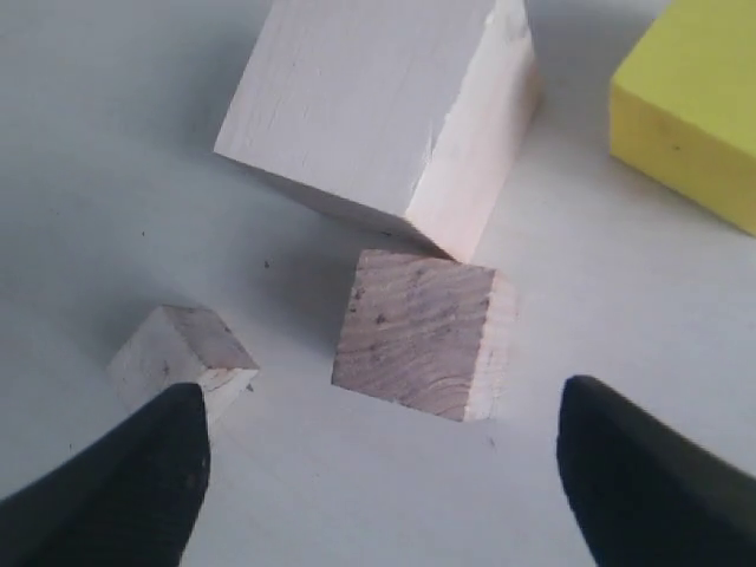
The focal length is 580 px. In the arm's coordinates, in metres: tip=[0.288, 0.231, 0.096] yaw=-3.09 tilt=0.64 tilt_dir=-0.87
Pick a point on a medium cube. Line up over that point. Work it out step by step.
Medium cube: at (419, 332)
Spot straight below the gripper: (465, 396)
Offset right in the picture ≈ -0.015 m
Offset up in the picture ≈ 0.020 m
Picture right, in the arm's axes = (cos(yaw), sin(yaw)) = (cos(-3.09), sin(-3.09)) = (-0.999, -0.052)
Picture up, in the arm's axes = (-sin(yaw), cos(yaw)) = (0.052, -0.999)
Move = offset right × picture right + offset up × picture up = -0.015 × (-0.999, -0.052) + 0.020 × (0.052, -0.999) = (0.016, -0.019) m
Target = tip + move = (0.288, 0.231) + (0.016, -0.019) = (0.304, 0.212) m
Distance to move = √(0.016² + (-0.019)²) = 0.025 m
Already lined up (within 0.02 m)? 0.025 ≥ 0.02, so no
